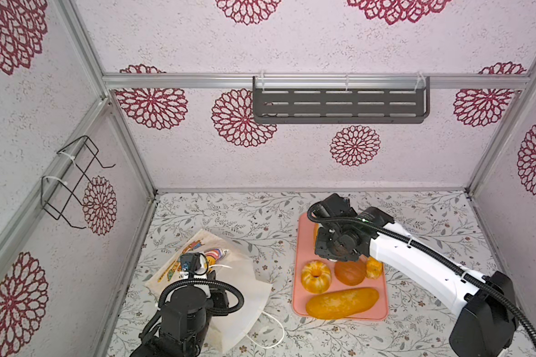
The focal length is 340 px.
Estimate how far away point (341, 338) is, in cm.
89.6
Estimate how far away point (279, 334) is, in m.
0.911
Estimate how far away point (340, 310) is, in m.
0.898
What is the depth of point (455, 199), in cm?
122.3
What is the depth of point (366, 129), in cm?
110.0
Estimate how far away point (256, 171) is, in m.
1.223
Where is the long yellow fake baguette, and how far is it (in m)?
(334, 305), 0.896 m
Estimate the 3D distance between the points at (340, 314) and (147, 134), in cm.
82.6
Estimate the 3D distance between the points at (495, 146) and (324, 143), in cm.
55.7
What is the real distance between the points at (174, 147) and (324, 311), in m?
0.728
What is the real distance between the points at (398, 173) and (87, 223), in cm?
101.4
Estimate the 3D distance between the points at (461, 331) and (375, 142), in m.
0.773
